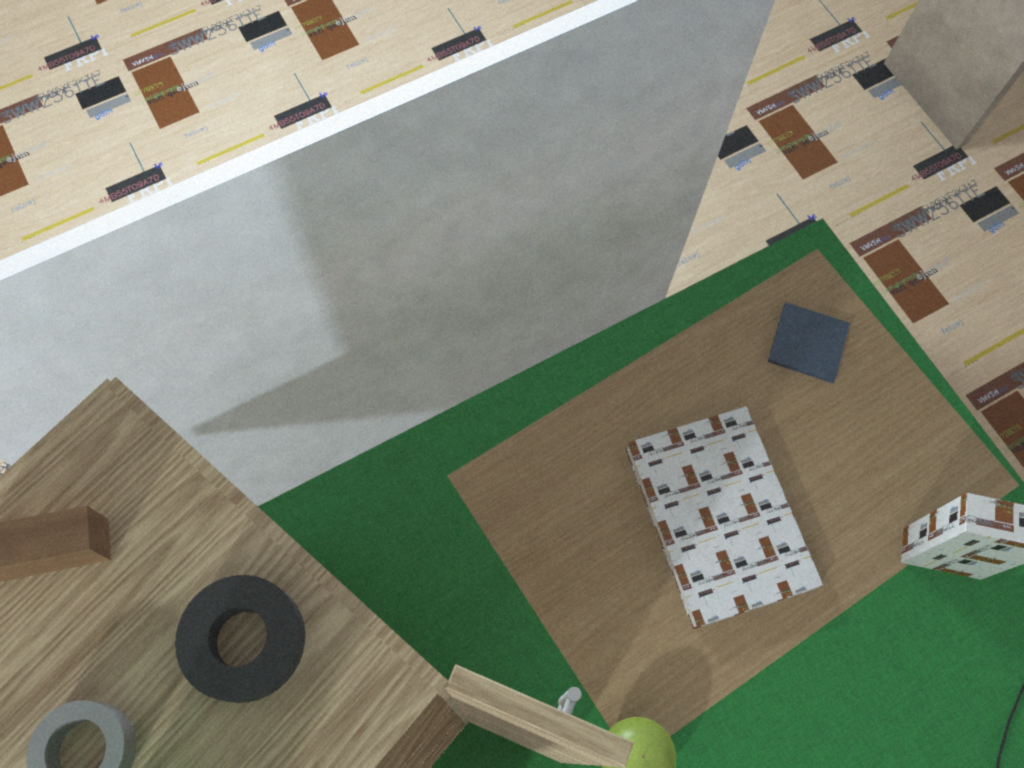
The range from the camera to the book near (721, 517) is 45.0in.
Relative to the camera, the tile near (809, 342) is deeper than the box near (967, 537) by 9.2in.
In the comparison between pixel (252, 492) and pixel (694, 539), the closer to the camera is pixel (694, 539).
Of pixel (931, 516) and pixel (93, 444), the camera is farther from pixel (931, 516).
In camera coordinates, pixel (910, 310) has a depth of 80.1in.
From the viewpoint of this photo, pixel (642, 746) is 39.5in away.
From the viewpoint of this photo, pixel (563, 83) is 44.5in away.
